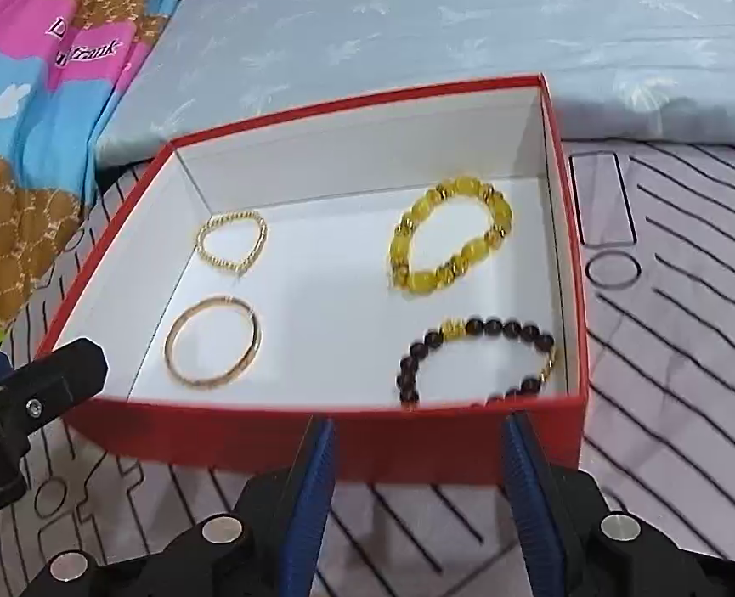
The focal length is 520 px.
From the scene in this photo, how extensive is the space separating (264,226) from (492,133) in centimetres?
14.6

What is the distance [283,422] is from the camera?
0.156 metres

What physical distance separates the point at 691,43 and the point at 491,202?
196 millimetres

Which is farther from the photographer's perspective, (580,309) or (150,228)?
(150,228)

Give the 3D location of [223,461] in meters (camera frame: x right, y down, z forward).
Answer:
(-0.060, 0.066, 0.204)

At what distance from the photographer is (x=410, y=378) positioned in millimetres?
218

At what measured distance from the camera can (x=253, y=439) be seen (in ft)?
0.571

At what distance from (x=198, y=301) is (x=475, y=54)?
0.241 meters

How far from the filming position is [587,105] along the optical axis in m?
0.270

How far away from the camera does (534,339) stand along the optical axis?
0.213 meters

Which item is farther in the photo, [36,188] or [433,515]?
[36,188]

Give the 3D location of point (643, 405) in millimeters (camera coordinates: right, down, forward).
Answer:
(106, 42, 180)

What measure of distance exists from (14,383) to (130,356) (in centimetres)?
14.8

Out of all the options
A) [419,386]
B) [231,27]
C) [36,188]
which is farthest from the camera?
[231,27]

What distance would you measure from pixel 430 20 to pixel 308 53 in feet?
0.337

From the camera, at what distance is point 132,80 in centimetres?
50.4

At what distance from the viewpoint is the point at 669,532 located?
14.7cm

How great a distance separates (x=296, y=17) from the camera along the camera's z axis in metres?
0.473

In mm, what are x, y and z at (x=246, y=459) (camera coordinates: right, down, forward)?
(-48, 63, 198)

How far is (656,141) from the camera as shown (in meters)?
0.270

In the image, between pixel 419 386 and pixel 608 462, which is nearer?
pixel 608 462

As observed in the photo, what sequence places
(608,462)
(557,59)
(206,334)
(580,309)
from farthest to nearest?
(557,59) → (206,334) → (608,462) → (580,309)
